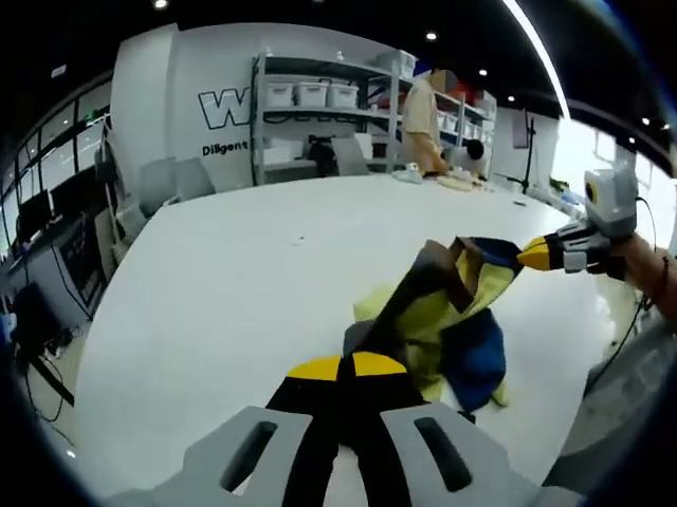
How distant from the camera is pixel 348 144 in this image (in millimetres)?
1811

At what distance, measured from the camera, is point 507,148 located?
11.228 feet

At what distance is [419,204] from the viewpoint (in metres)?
0.76

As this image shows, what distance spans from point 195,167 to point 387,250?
1.92 metres

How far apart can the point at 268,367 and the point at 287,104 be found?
2.15 meters

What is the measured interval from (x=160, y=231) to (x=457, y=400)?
0.78 metres

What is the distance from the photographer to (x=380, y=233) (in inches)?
20.40

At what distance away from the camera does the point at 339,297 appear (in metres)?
0.32

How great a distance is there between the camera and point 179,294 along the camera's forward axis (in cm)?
29.9

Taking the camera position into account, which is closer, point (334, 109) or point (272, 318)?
point (272, 318)

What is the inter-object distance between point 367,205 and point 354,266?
1.201ft

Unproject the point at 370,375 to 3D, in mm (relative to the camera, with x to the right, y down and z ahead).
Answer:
(11, 50, 82)

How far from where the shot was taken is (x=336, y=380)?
0.264 ft

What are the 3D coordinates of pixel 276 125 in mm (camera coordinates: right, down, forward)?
(-767, -1475, 2200)

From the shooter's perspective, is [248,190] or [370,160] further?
[370,160]

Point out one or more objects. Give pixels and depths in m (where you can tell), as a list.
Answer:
- crumpled garment (444, 322)
- standing person (423, 121): 1.182 m
- white table (233, 264): 0.385 m

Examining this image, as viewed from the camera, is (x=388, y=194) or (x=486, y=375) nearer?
(x=486, y=375)

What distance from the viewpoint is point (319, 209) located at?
0.66 metres
